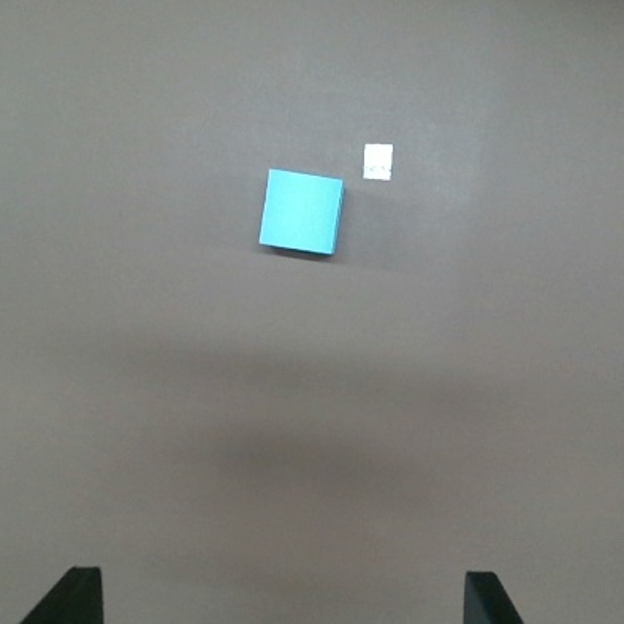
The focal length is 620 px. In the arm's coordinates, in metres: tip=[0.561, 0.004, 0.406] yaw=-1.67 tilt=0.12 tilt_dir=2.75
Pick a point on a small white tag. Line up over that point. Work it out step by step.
Small white tag: at (377, 162)
Where the gripper would land: (328, 327)
Error right in the image: about 0.046 m
Error up in the image: about 0.145 m
Image right, in the arm's axes = (cos(yaw), sin(yaw)) = (cos(-1.67), sin(-1.67)) = (-0.099, -0.995)
Image up, in the arm's axes = (-sin(yaw), cos(yaw)) = (0.995, -0.099)
Move = error right * image right + error up * image up = 0.046 * (-0.099, -0.995) + 0.145 * (0.995, -0.099) = (0.140, -0.060) m
New position = tip + move = (0.561, 0.004) + (0.140, -0.060) = (0.701, -0.056) m
Distance to move = sqrt(0.140^2 + (-0.060)^2) = 0.152 m
Lined up before moving (within 0.02 m)? 0.152 >= 0.02, so no
